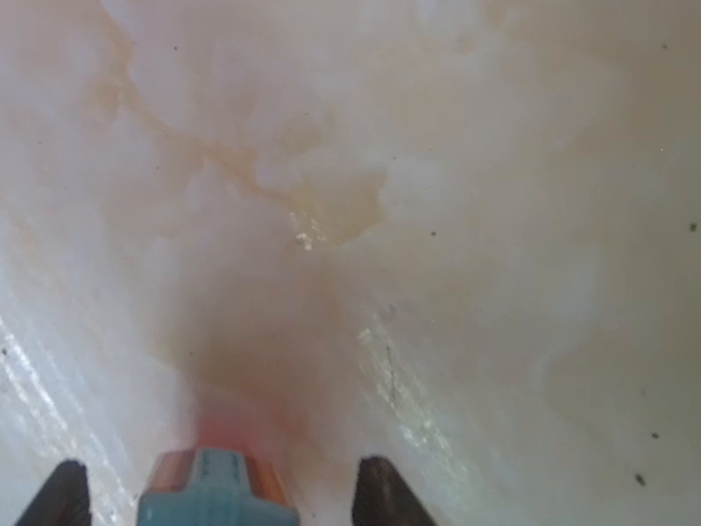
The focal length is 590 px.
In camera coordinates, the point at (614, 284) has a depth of 14 centimetres.
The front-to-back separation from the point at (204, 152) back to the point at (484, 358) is 2 centimetres.
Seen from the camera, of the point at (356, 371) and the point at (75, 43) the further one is the point at (356, 371).
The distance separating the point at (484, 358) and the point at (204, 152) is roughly 7 centimetres.
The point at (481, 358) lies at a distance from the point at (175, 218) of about 7 centimetres.
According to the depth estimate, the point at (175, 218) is 12 centimetres from the camera.
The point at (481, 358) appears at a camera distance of 14 centimetres.
